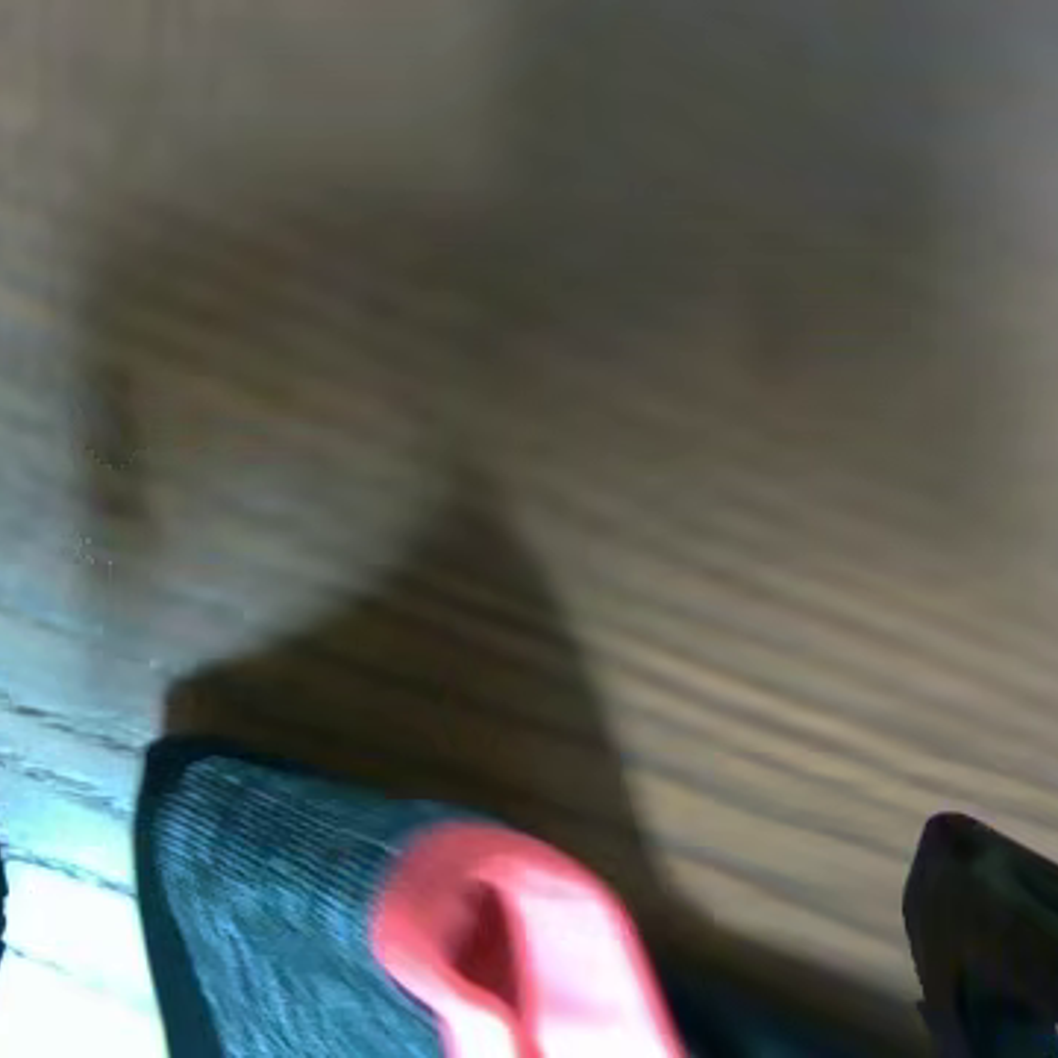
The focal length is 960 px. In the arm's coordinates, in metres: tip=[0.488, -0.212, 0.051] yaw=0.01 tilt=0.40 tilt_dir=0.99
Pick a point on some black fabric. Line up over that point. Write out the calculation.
Black fabric: at (271, 841)
Where the gripper would land: (395, 796)
Error right in the image ≈ -0.014 m
Error up in the image ≈ -0.008 m
Image right, in the arm's axes = (cos(yaw), sin(yaw)) = (cos(0.01), sin(0.01)) = (1.000, 0.010)
Image up, in the arm's axes = (-sin(yaw), cos(yaw)) = (-0.010, 1.000)
Move = error right × image right + error up × image up = -0.014 × (1.000, 0.010) + (-0.008) × (-0.010, 1.000) = (-0.014, -0.008) m
Target = tip + move = (0.488, -0.212) + (-0.014, -0.008) = (0.474, -0.220) m
Length of the move = √((-0.014)² + (-0.008)²) = 0.016 m
Lined up to begin with (within 0.02 m)? 0.016 < 0.02, so yes
